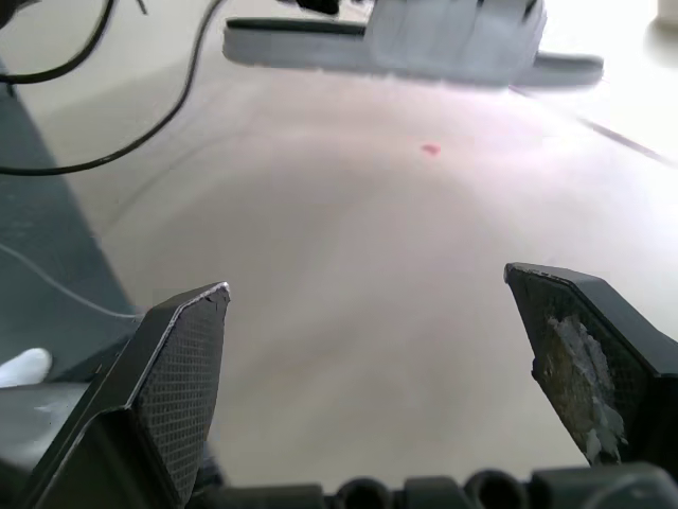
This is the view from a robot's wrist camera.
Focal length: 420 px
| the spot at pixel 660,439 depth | 62mm |
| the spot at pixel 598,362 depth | 69mm |
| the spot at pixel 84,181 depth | 310mm |
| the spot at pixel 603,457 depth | 68mm |
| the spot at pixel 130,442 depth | 60mm |
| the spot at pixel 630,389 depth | 62mm |
